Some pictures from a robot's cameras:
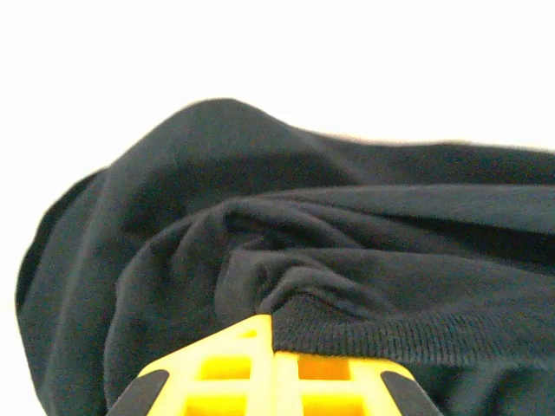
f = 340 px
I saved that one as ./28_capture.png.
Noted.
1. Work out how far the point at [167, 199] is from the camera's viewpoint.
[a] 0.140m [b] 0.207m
b
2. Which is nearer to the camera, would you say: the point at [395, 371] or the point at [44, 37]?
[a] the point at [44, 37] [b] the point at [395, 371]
b
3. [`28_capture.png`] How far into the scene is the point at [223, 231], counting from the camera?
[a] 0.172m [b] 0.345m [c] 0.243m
a
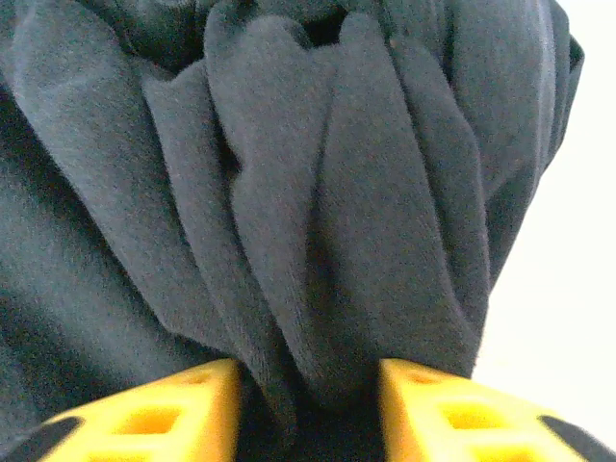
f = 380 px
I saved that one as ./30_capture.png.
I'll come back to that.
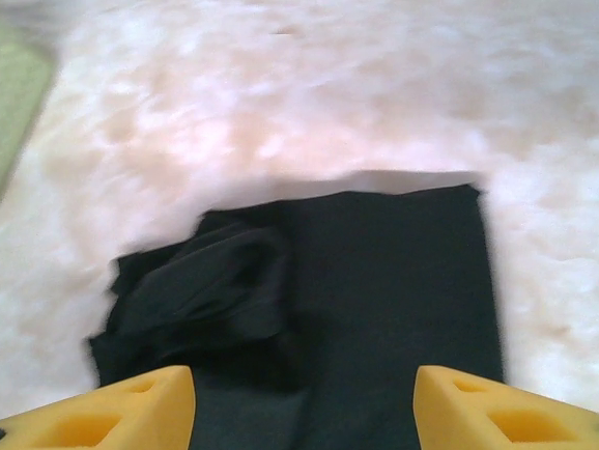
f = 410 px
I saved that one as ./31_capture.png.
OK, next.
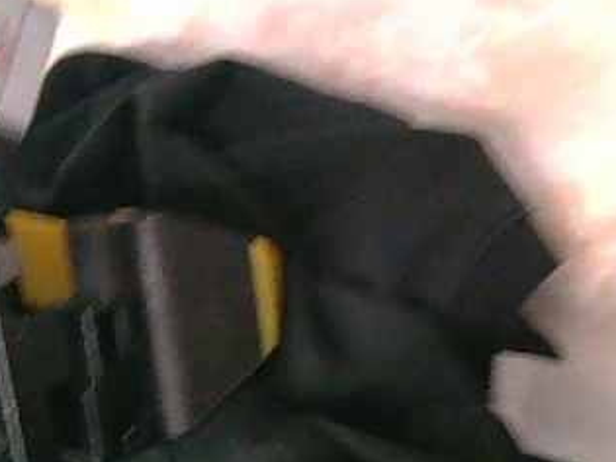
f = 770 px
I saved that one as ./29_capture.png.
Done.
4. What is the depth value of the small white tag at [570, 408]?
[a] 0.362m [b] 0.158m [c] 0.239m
c
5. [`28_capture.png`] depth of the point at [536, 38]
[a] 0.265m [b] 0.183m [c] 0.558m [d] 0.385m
d
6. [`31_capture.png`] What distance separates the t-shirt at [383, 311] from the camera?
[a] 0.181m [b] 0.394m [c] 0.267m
c
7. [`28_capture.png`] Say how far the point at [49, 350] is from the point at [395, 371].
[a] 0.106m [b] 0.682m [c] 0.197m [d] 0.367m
c
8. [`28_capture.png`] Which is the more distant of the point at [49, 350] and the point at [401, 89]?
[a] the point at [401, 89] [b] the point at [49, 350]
a
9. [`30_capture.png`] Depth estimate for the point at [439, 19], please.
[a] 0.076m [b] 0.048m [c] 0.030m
a
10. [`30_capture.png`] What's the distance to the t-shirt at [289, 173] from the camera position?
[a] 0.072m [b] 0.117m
a
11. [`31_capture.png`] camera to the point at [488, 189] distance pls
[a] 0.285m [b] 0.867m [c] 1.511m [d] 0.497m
a
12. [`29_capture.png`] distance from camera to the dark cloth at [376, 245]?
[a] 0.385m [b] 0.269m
b
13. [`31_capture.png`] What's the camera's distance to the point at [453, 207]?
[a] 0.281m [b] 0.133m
a
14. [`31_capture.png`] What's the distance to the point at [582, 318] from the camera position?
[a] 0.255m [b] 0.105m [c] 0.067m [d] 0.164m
a
